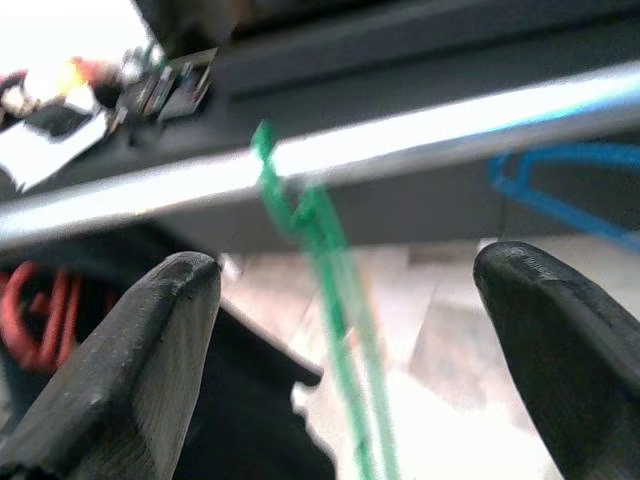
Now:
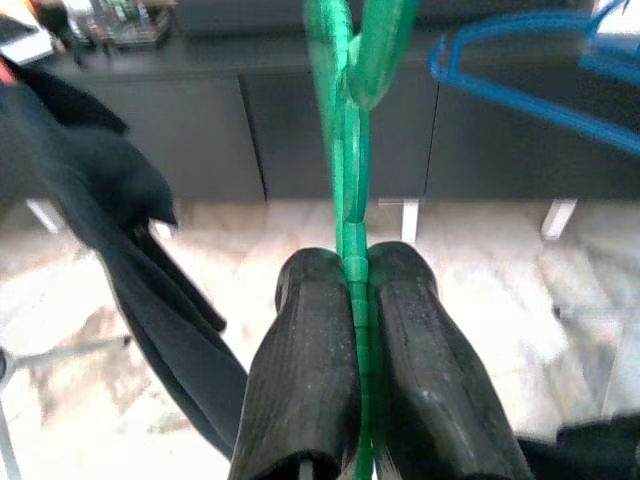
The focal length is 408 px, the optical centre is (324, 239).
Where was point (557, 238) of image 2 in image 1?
out of view
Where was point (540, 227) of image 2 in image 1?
out of view
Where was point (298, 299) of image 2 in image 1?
on the gripper
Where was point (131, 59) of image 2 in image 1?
[176, 133]
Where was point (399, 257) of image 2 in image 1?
on the gripper
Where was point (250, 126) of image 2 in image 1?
hidden
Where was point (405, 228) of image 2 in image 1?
hidden
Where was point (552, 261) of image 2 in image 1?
out of view
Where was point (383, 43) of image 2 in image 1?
moved
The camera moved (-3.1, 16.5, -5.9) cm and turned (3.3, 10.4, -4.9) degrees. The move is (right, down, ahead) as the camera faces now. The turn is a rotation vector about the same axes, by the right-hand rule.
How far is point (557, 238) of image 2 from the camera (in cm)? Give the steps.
Match in image 1: out of view, so can't triangulate
Estimated depth: about 109.8 cm
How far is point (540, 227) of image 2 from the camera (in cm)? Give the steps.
Match in image 1: out of view, so can't triangulate
Estimated depth: about 113.1 cm
